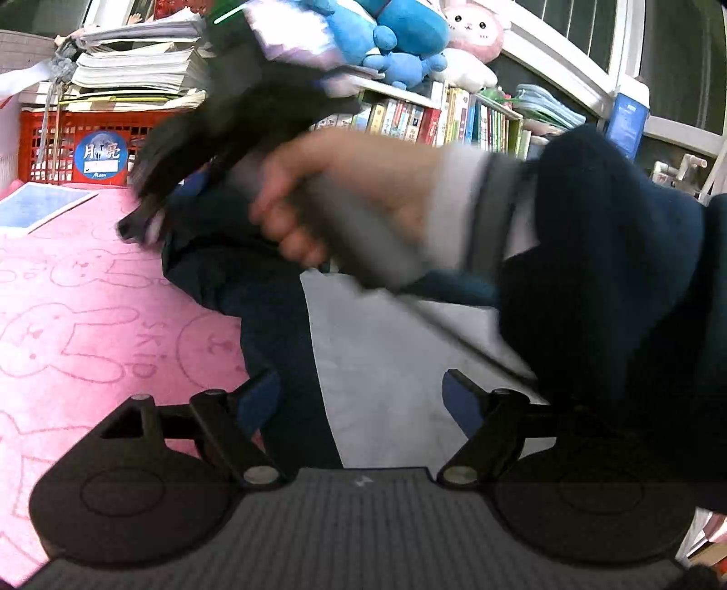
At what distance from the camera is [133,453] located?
5.5cm

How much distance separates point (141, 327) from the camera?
181 millimetres

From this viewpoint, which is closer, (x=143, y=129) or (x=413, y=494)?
(x=413, y=494)

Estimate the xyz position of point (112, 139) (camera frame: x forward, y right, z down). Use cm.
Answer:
(35.9, -36.7, -22.8)

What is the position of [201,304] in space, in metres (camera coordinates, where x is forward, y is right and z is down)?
(0.220, -0.113, 0.007)

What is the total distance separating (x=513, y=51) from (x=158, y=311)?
0.910 m

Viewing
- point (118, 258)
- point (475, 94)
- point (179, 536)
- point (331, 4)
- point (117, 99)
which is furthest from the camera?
point (475, 94)

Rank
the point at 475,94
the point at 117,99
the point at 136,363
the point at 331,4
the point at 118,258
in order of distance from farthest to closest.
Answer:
the point at 475,94
the point at 331,4
the point at 117,99
the point at 118,258
the point at 136,363

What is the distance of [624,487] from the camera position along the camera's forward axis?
0.141 ft

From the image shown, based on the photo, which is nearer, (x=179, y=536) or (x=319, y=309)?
(x=179, y=536)

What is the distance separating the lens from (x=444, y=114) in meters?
0.569

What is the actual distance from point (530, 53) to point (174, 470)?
99.5cm

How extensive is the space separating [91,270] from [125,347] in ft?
0.366

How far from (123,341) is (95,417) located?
6.1 centimetres

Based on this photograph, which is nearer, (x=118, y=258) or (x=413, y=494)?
(x=413, y=494)

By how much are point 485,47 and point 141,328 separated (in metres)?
0.736

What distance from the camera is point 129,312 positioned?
7.42 inches

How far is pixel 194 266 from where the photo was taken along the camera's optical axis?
0.225 m

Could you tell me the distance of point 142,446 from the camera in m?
0.058

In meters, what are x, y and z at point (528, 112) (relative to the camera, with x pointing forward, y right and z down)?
(0.620, 0.372, -0.410)

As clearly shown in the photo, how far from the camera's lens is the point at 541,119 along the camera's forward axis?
0.618 m

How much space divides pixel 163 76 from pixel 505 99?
26.25 inches

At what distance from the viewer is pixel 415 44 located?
0.468 m
